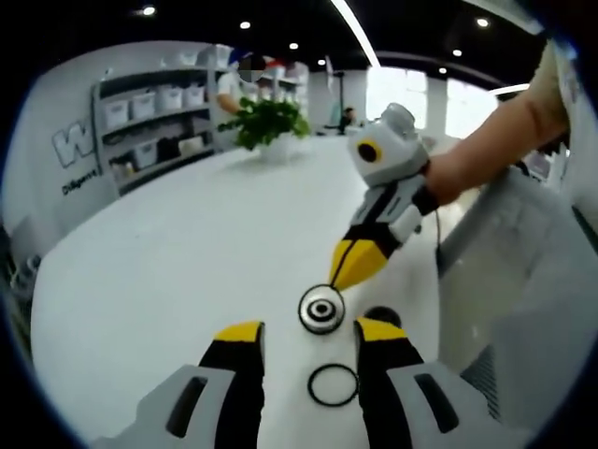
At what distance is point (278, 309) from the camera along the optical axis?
21.6cm

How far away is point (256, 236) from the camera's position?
13.59 inches

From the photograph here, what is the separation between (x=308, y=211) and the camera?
419mm

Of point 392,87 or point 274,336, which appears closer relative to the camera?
point 274,336

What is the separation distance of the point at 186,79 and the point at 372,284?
2.889 m

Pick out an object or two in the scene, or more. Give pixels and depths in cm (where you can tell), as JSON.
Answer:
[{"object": "wheel", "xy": [320, 311], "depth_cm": 19.1}, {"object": "loose ring", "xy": [334, 385]}]

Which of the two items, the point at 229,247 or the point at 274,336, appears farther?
the point at 229,247

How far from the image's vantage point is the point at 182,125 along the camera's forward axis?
201.3 cm

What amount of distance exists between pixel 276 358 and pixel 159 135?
274.7 centimetres

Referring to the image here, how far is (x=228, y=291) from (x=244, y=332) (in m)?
0.164

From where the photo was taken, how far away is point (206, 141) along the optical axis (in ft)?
7.538

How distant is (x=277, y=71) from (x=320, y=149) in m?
2.841

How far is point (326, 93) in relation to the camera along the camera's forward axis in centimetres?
415.7

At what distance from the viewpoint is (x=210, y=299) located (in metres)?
0.223

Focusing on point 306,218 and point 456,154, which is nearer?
point 456,154

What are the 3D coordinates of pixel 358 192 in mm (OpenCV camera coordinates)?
(138, -99, 506)

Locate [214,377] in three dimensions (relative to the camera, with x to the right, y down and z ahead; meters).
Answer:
(-0.035, 0.056, 0.054)

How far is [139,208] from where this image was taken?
49.9 cm
